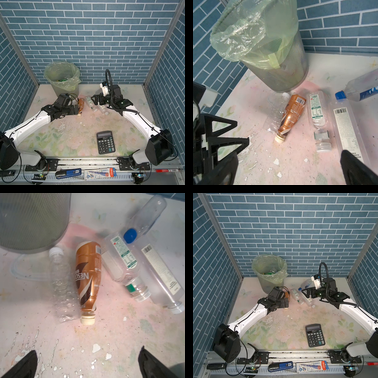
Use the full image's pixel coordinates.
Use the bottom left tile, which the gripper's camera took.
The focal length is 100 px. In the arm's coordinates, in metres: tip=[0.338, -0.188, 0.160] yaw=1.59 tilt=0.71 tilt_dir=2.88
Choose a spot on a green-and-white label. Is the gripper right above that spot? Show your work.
Green-and-white label: at (128, 258)
Going straight down, the gripper lands at: (70, 332)
Offset right in the image ≈ 0.118 m
Offset up in the image ≈ 0.151 m
Image right, in the arm's axes = (cos(yaw), sin(yaw)) = (cos(1.59), sin(1.59)) = (-0.019, 1.000)
Image up, in the arm's axes = (-sin(yaw), cos(yaw)) = (-1.000, -0.019)
Move = offset right × image right + offset up × image up = 0.118 × (-0.019, 1.000) + 0.151 × (-1.000, -0.019) = (-0.153, 0.115) m
New position = tip + move = (0.338, -0.188) + (-0.153, 0.115) = (0.185, -0.073) m
Length of the move = √((-0.153)² + 0.115²) = 0.191 m
Lined up (within 0.02 m)? 0.191 ≥ 0.02, so no
